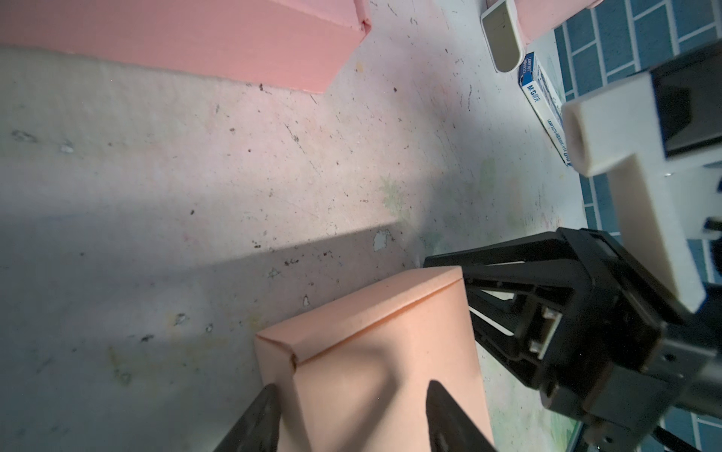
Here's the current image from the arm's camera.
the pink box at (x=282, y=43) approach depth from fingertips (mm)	69
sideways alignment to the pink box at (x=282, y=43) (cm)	left 2.7
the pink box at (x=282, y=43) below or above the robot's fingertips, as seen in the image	above
